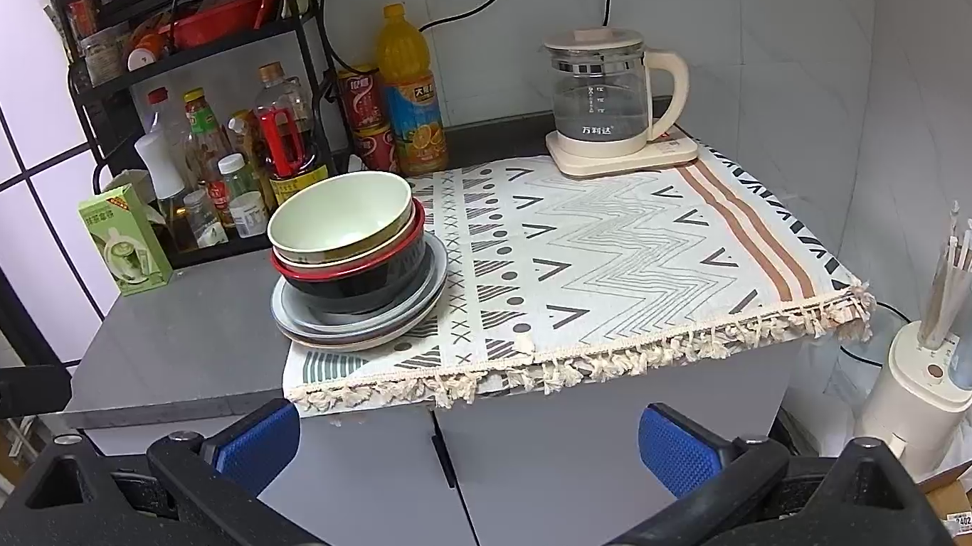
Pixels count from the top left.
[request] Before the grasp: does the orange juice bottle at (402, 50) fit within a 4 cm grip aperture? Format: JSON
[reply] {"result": false}
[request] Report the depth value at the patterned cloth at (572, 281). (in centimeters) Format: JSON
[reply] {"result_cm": 58.6}
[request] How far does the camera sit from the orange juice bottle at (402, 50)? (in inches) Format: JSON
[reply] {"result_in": 29.6}
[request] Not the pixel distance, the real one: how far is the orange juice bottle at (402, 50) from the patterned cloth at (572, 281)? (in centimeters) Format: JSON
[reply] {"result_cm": 44.4}
